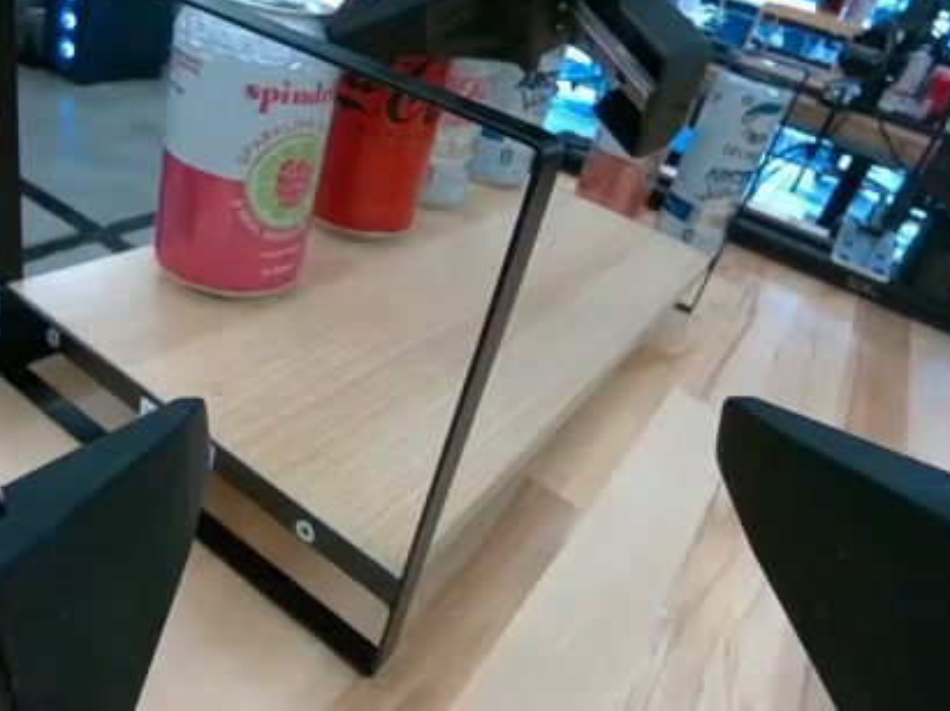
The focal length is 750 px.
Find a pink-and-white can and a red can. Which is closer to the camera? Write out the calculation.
Pink-and-white can: pixel (246, 151), depth ≈ 29.0 cm
Red can: pixel (388, 140), depth ≈ 38.4 cm
Depths: 29.0 < 38.4
Closer: pink-and-white can
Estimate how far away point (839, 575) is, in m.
0.082
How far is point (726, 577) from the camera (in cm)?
33.0
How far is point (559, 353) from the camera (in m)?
0.367
